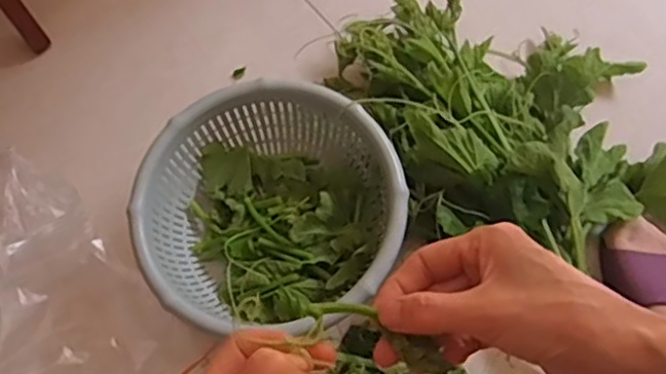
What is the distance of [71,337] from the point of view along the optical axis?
2.381 feet

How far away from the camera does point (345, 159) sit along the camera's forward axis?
810 mm

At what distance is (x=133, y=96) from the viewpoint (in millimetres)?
932

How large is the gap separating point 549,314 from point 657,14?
0.802 meters

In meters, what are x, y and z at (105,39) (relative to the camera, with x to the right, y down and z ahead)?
(-0.321, -0.208, 0.977)

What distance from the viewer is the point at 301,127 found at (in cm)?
83.8

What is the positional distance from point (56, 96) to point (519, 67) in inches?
24.49

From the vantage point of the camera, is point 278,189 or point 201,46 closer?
point 278,189

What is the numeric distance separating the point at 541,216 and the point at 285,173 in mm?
293

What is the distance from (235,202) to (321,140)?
12.6 centimetres

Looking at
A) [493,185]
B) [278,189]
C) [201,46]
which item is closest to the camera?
[493,185]

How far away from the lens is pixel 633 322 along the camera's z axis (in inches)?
11.50

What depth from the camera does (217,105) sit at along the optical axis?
775 millimetres

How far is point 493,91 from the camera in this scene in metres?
0.845

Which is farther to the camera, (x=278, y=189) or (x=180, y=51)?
(x=180, y=51)

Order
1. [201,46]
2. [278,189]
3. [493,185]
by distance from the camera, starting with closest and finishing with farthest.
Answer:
[493,185]
[278,189]
[201,46]

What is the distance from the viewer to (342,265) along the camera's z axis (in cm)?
73.6

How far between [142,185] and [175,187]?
0.060 m

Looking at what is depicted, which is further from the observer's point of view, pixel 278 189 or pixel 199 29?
pixel 199 29

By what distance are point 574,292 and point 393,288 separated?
91mm

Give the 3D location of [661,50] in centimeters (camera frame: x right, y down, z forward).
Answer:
(45.2, -18.7, 95.2)

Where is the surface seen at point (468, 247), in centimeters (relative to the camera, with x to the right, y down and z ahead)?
(6.7, 3.0, 34.3)

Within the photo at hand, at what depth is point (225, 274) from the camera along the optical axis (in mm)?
780
